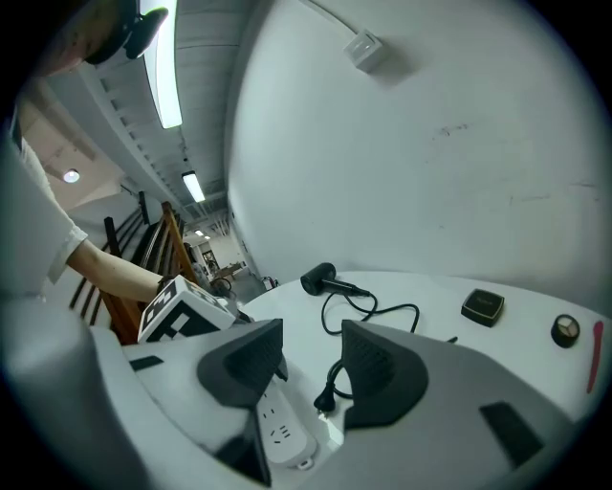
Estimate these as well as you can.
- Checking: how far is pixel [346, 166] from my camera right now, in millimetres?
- 420 millimetres.
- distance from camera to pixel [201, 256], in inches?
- 140.7 inches.
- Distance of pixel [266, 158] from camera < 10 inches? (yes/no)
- No.
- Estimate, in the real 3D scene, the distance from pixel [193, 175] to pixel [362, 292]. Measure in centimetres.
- 268.2 centimetres.
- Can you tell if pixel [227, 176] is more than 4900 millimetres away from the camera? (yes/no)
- No.
